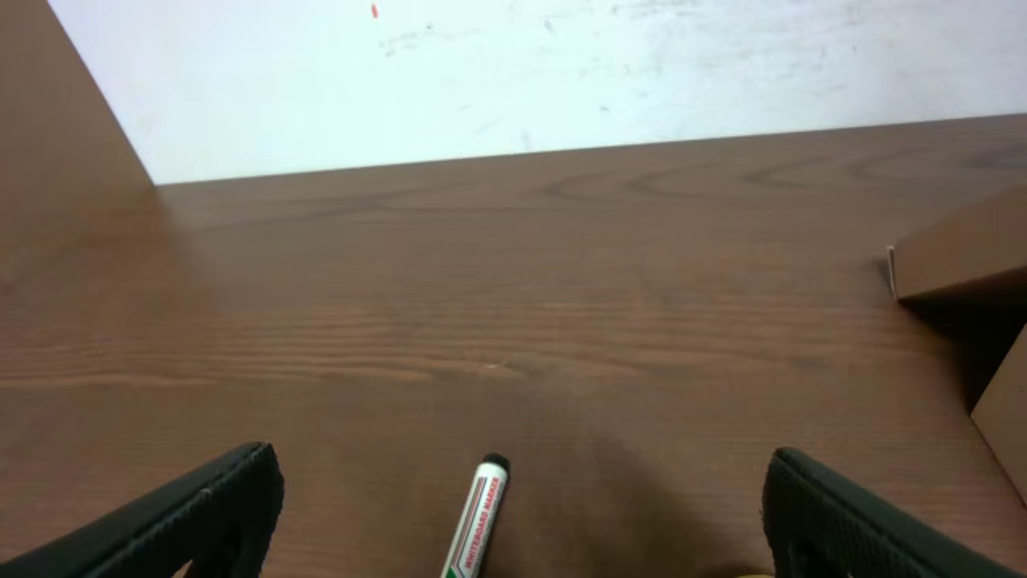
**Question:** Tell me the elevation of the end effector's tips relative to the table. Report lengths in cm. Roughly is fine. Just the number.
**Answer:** 16

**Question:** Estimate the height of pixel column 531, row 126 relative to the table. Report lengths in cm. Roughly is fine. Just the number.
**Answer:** 3

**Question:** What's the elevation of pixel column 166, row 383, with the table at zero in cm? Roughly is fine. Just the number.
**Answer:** 0

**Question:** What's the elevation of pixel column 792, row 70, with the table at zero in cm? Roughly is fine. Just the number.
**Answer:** 7

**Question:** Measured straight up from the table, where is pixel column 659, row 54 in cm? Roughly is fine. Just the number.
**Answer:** 10

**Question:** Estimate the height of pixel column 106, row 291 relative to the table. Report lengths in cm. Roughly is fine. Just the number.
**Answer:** 0

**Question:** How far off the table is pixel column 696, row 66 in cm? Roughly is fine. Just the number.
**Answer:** 8

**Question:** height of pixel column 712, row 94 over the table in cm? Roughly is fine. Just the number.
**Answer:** 5

